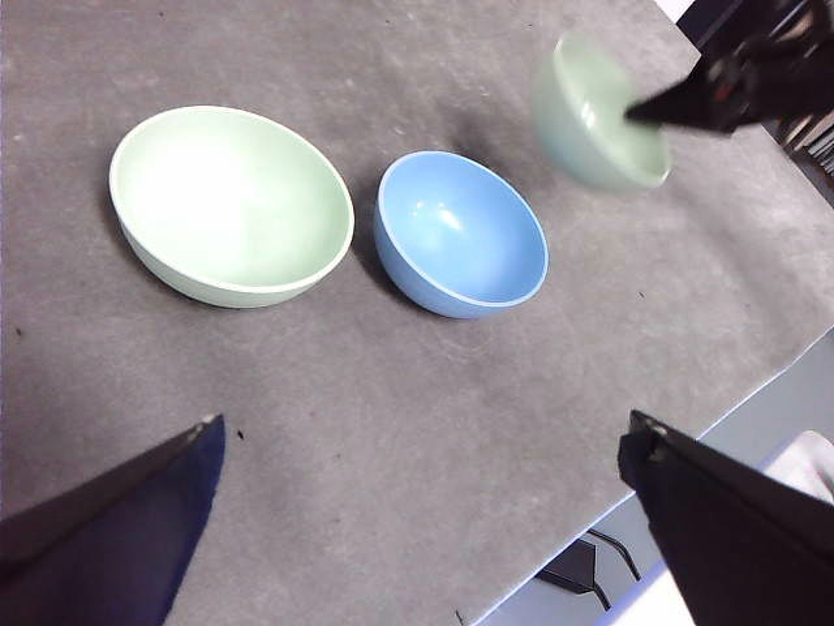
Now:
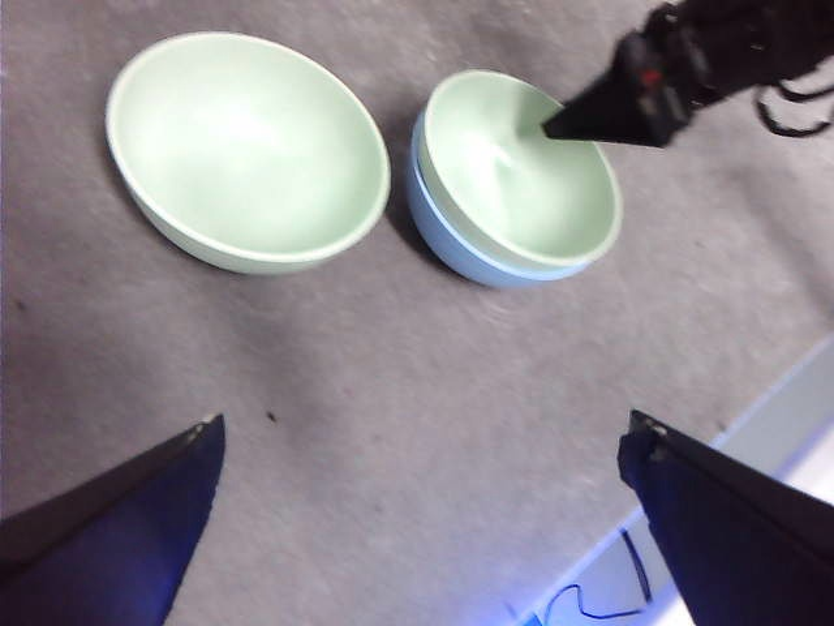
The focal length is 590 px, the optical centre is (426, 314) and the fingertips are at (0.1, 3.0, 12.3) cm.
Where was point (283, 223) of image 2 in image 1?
[260, 265]
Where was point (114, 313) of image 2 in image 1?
[102, 340]
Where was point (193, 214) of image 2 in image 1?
[179, 254]
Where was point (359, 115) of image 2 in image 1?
[329, 174]
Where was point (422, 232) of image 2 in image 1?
[386, 275]
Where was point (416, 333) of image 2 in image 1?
[377, 364]
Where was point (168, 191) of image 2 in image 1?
[159, 235]
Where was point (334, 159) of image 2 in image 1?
[307, 211]
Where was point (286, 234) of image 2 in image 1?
[262, 271]
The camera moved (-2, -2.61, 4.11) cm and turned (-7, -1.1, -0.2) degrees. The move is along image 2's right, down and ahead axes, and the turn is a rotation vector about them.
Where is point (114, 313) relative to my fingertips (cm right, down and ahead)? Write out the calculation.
Match in image 1: (102, 340)
Lens distortion: small
Without the rotation = (102, 340) rotated by (7, 1.1, 0.2) degrees = (116, 267)
Shift in y = 267 − 313 = -46 px
Pixels from centre = 267 − 314 = -47 px
Depth = (focal length × move down − pixels from centre × move ahead) / shift = (590 × (-2.61) − (-47) × 4.11) / (-46) = (-1539.9 − (-193.17)) / (-46) = -1346.73 / (-46) = 29.3 cm
Right of the camera = (x − centre x) × depth / focal length = (114 − 426) × 29.3 / 590 = -15.5 cm
Down from the camera = (y − centre y) × depth / focal length = (313 − 314) × 29.3 / 590 = 0.0 cm
Offset = (right, down, depth) − fingertips = (-15.5, 0.0, 29.3) − (0.1, 3.0, 12.3) = (-15.6, -3.0, 17.0) cm
Would closing now pinch that exact spot? no
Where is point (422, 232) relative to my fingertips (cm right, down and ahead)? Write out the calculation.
Match in image 1: (386, 275)
Lens distortion: small
Without the rotation = (386, 275) rotated by (7, 1.1, 0.2) degrees = (397, 202)
Shift in y = 202 − 232 = -30 px
Pixels from centre = 202 − 314 = -112 px
Depth = (focal length × move down − pixels from centre × move ahead) / shift = (590 × (-2.61) − (-112) × 4.11) / (-30) = (-1539.9 − (-460.32)) / (-30) = -1079.58 / (-30) = 36.0 cm
Right of the camera = (x − centre x) × depth / focal length = (422 − 426) × 36.0 / 590 = -0.2 cm
Down from the camera = (y − centre y) × depth / focal length = (232 − 314) × 36.0 / 590 = -5.0 cm
Offset = (right, down, depth) − fingertips = (-0.2, -5.0, 36.0) − (0.1, 3.0, 12.3) = (-0.3, -8.0, 23.7) cm
Would closing now pinch that exact spot? no
